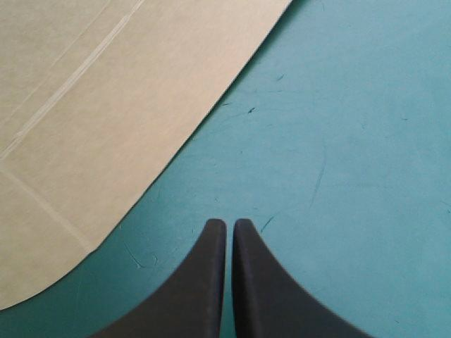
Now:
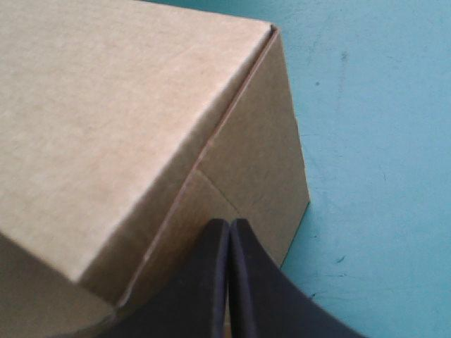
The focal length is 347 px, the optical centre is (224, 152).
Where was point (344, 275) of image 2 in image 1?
[283, 90]
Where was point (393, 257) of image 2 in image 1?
[328, 72]
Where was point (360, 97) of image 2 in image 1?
out of view
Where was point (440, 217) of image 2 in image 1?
[371, 38]
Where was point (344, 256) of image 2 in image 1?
[282, 74]
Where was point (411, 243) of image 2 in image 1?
[344, 60]
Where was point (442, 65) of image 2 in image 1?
out of view
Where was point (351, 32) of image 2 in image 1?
out of view
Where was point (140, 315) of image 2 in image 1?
on the gripper
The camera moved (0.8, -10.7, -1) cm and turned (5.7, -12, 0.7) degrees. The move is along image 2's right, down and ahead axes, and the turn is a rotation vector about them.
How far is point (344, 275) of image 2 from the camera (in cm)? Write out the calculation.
Match in image 1: (283, 90)
Lens distortion: small
With the camera's turn undone = (283, 90) rotated by (-5.7, 12, -0.7) degrees = (360, 121)
Shift in y = 121 − 275 = -154 px
Pixels from centre = 121 − 152 = -31 px
Depth = (focal length × move down − pixels from centre × move ahead) / shift = (347 × (-10.7) − (-31) × (-1)) / (-154) = (-3712.9 − 31) / (-154) = -3743.9 / (-154) = 24.3 cm
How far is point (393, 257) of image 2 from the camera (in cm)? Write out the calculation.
Match in image 1: (328, 72)
Lens distortion: small
With the camera's turn undone = (328, 72) rotated by (-5.7, 12, -0.7) degrees = (410, 100)
Shift in y = 100 − 257 = -157 px
Pixels from centre = 100 − 152 = -52 px
Depth = (focal length × move down − pixels from centre × move ahead) / shift = (347 × (-10.7) − (-52) × (-1)) / (-157) = (-3712.9 − 52) / (-157) = -3764.9 / (-157) = 24.0 cm
